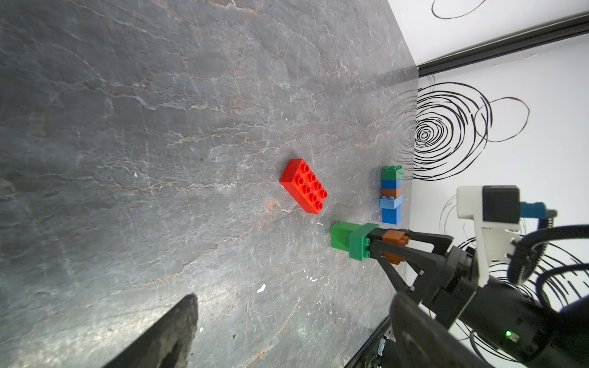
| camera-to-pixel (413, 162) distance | 74.6 centimetres. |
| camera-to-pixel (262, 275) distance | 21.7 centimetres. |
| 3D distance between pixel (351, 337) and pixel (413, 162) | 59.6 centimetres. |
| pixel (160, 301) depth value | 14.7 centimetres. |
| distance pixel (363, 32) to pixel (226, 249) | 41.1 centimetres. |
